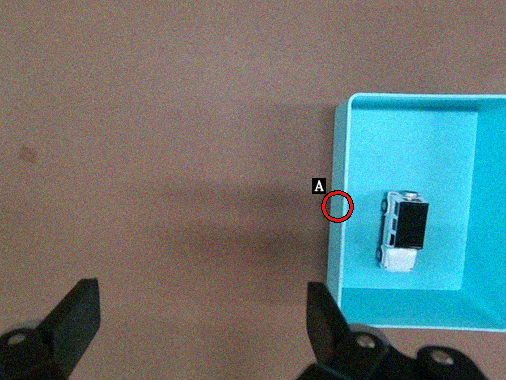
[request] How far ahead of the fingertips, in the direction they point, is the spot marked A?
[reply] 34.1 cm.
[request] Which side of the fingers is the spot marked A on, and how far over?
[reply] 16.9 cm to the right.
